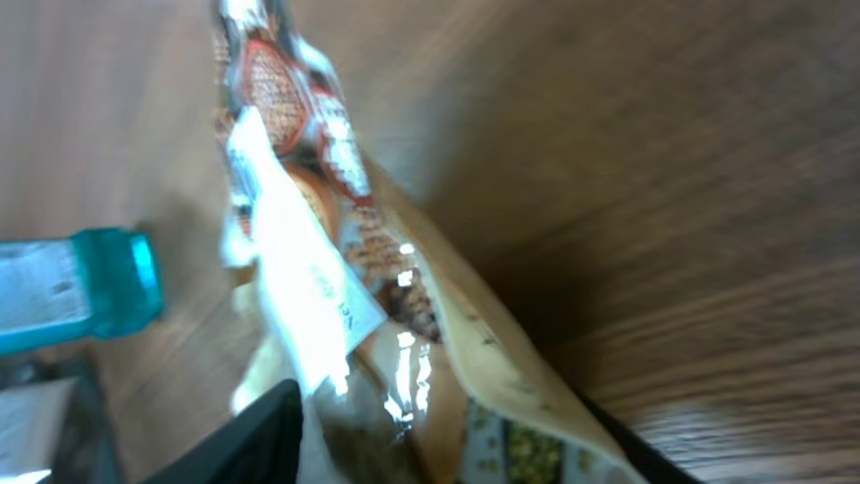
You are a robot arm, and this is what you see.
For the fingers to line up with the white label at (43, 291), the hand should shift 22.3 centimeters left.
Measured against the claw, the bottle lies left.
Looking down the gripper's axis, the fingertips are behind the white label at (43, 291) by 14.2 centimeters.
